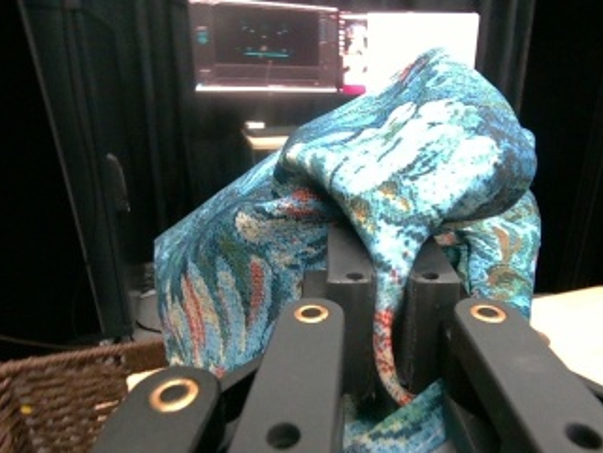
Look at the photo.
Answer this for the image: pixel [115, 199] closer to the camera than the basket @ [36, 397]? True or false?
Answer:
False.
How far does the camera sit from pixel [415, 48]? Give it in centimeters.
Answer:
About 172 cm.
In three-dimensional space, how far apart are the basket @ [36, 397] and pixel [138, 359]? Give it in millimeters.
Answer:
About 80 mm.
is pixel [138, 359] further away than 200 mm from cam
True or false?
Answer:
True.
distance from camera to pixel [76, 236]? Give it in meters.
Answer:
About 1.21 m.
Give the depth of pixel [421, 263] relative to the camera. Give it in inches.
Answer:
About 3 in.
